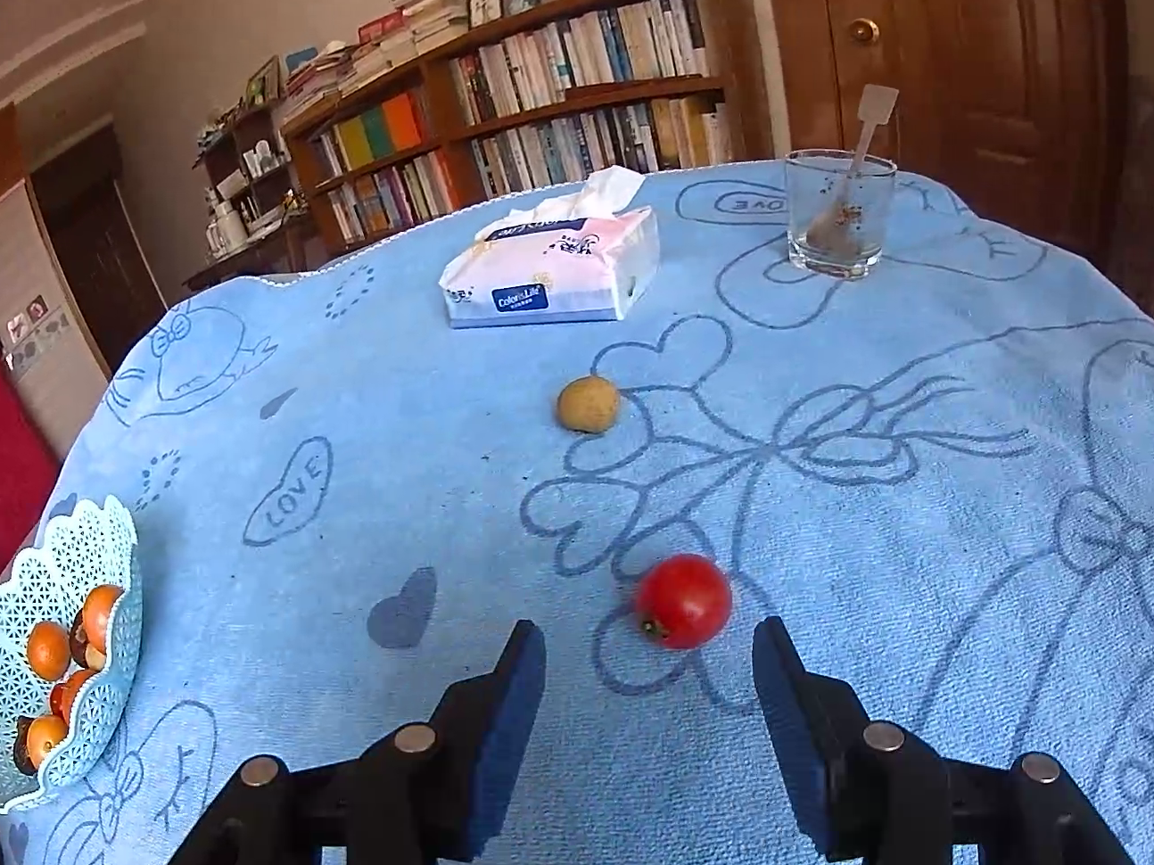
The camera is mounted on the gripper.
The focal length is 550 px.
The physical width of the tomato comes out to 2.9 centimetres.
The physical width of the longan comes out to 2.8 centimetres.
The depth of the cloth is 15.7 centimetres.
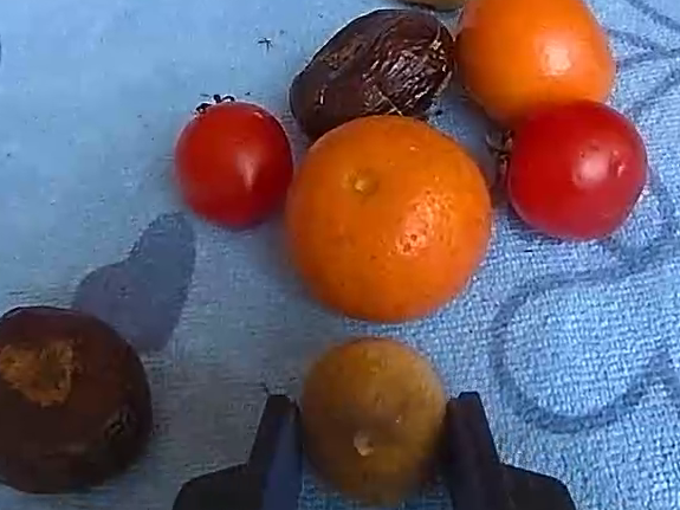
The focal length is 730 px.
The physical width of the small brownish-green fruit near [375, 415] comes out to 2.3 centimetres.
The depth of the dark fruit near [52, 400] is 12.3 centimetres.
